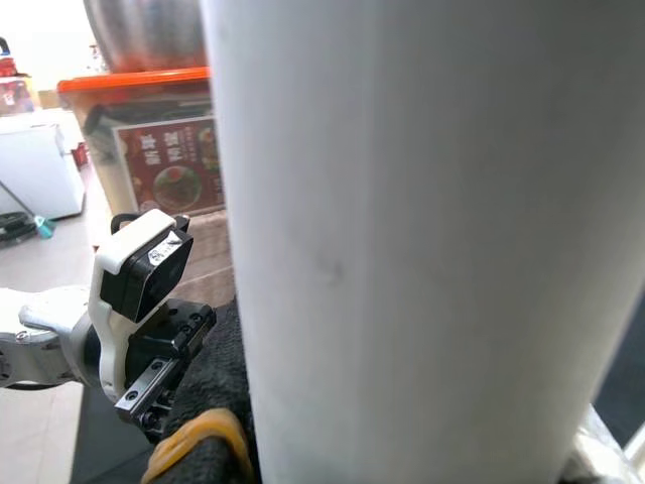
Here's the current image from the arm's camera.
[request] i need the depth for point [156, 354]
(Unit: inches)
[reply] Its depth is about 8.7 in.
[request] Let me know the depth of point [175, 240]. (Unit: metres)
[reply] About 0.204 m from the camera.
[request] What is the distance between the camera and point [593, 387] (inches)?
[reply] Close to 2.5 in.
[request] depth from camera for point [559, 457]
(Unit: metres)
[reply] It's about 0.064 m away.
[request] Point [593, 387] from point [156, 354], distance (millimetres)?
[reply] It comes to 210 mm.
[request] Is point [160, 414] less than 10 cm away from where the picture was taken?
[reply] no
